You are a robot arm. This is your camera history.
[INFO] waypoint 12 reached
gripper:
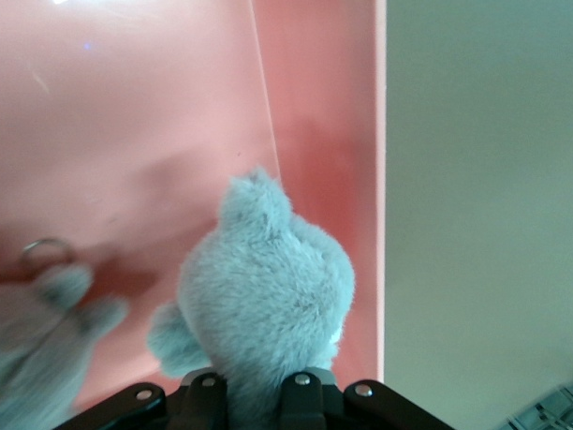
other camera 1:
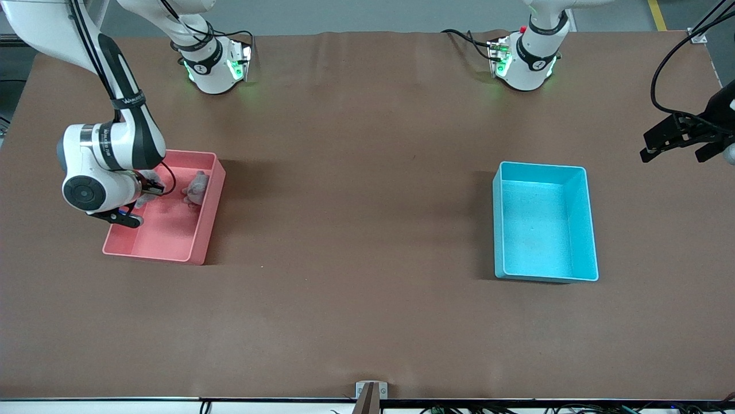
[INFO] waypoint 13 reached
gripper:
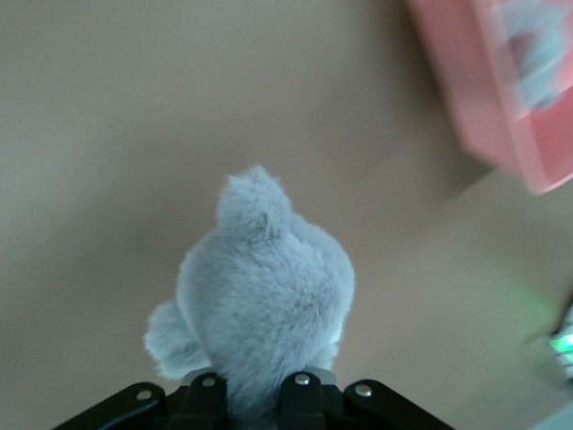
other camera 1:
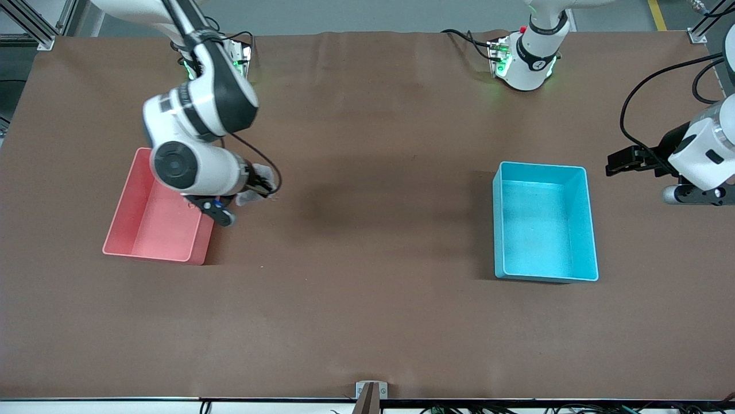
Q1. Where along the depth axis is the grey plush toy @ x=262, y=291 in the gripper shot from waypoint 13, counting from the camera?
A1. roughly 117 mm

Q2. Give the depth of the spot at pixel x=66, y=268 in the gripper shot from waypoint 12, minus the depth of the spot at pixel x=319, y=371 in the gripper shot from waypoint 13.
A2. 72 mm

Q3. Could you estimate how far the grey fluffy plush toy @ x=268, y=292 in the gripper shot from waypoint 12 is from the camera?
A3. roughly 119 mm

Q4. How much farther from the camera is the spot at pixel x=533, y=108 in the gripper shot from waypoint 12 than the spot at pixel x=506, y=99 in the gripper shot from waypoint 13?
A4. 49 mm

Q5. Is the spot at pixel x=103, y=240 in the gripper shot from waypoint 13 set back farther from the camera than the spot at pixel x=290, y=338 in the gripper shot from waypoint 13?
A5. yes

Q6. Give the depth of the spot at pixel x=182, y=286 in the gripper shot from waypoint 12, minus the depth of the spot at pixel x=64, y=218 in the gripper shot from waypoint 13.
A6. -199 mm

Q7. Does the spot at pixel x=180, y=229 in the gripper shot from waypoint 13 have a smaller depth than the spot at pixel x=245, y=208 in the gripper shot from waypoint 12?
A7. no

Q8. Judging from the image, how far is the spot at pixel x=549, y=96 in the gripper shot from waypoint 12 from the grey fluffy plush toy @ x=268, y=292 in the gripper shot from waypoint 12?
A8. roughly 325 mm

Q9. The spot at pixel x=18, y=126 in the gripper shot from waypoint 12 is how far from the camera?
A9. roughly 170 mm

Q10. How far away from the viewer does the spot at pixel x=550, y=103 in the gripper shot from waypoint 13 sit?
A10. roughly 371 mm

